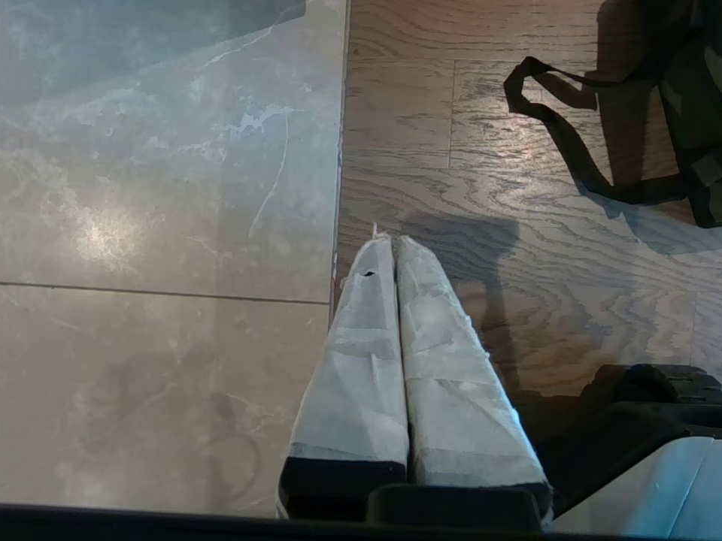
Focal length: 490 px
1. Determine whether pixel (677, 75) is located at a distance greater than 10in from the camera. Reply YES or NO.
YES.
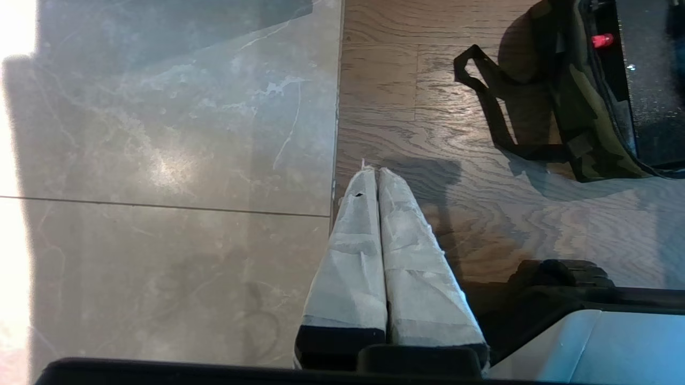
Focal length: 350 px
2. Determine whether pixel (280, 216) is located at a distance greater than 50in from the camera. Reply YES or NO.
NO.
